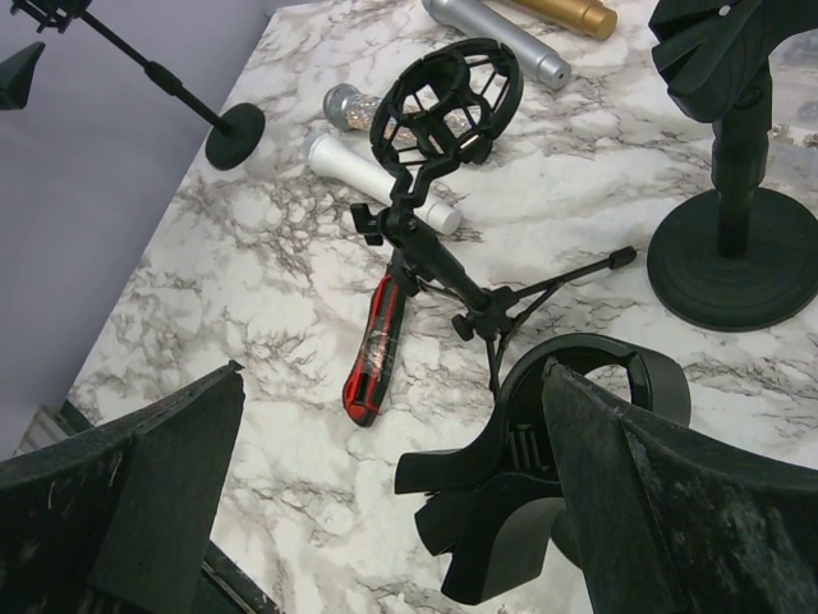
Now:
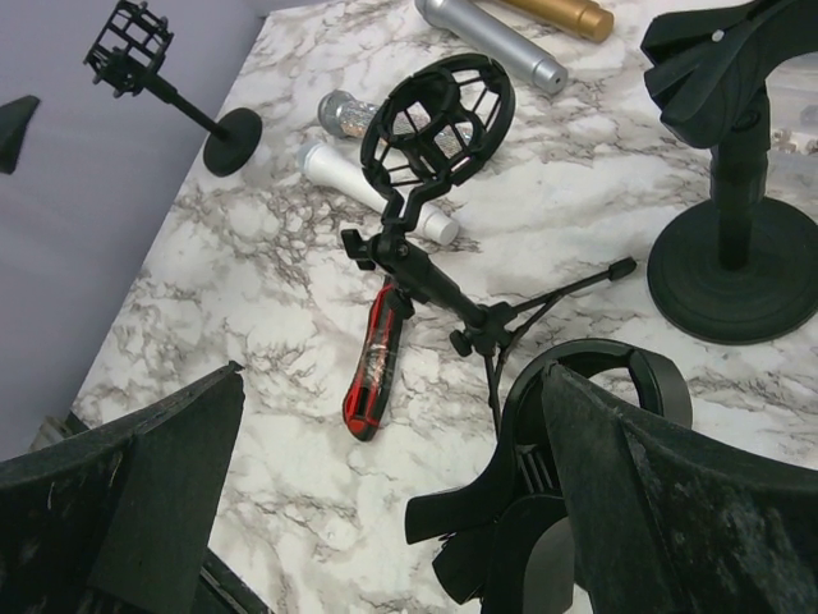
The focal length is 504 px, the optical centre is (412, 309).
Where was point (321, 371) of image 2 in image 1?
[321, 358]
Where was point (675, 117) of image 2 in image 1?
[681, 89]
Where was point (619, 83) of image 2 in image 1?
[621, 79]
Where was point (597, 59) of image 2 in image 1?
[600, 56]
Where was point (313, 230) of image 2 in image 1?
[316, 221]
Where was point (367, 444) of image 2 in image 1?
[366, 430]
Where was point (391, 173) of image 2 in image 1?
[400, 153]
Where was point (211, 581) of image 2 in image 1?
[206, 568]
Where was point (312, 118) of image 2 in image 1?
[317, 111]
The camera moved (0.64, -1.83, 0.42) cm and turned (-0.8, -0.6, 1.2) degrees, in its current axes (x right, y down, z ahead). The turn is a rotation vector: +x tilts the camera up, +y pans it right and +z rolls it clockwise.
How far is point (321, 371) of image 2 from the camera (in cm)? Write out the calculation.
In image 1: (321, 358)
Lens distortion: small
With the camera's turn undone = (321, 358) rotated by (0.8, 0.6, -1.2) degrees = (328, 353)
Disparity in y = 353 - 371 = -18 px
Pixels from centre = 353 - 309 = 44 px
Depth = (focal length × move down - pixels from centre × move ahead) / disparity = (504 × (-1.83) - 44 × 0.42) / (-18) = (-922.32 - 18.48) / (-18) = -940.8 / (-18) = 52.3 cm
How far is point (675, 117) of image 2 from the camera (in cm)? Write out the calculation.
In image 1: (681, 89)
Lens distortion: small
With the camera's turn undone = (681, 89) rotated by (0.8, 0.6, -1.2) degrees = (685, 74)
Disparity in y = 74 - 117 = -43 px
Pixels from centre = 74 - 309 = -235 px
Depth = (focal length × move down - pixels from centre × move ahead) / disparity = (504 × (-1.83) - (-235) × 0.42) / (-43) = (-922.32 - (-98.7)) / (-43) = -823.62 / (-43) = 19.2 cm
